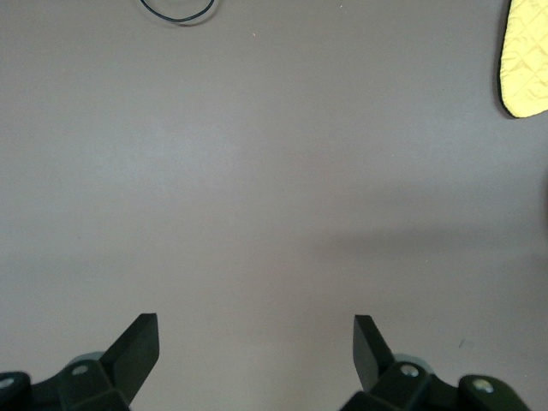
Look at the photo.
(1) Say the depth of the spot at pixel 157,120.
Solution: 58.9 cm.
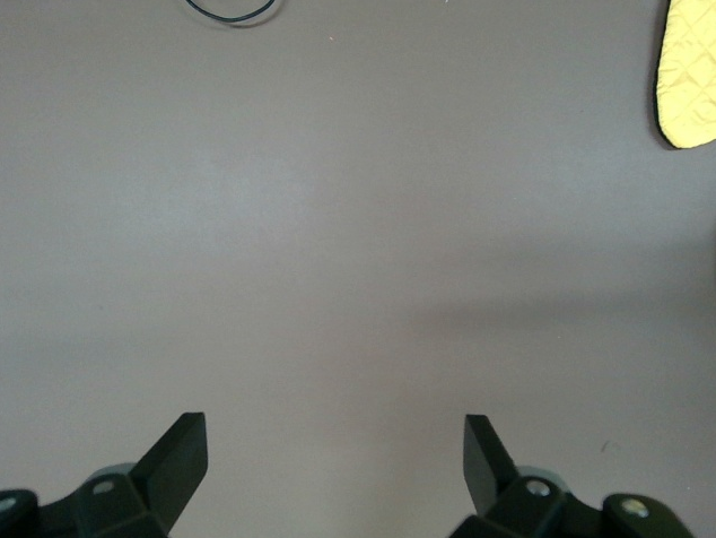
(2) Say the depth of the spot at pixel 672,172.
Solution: 57.8 cm.
